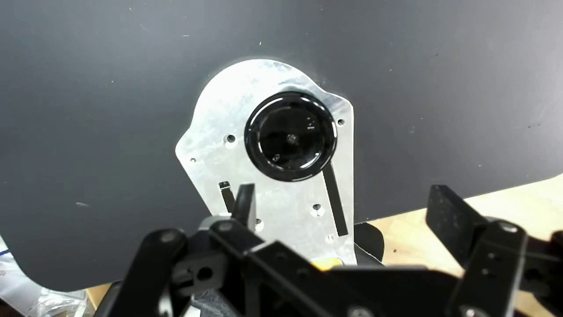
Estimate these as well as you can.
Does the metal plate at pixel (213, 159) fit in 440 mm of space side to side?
yes
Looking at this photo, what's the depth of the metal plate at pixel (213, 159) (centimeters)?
35.1
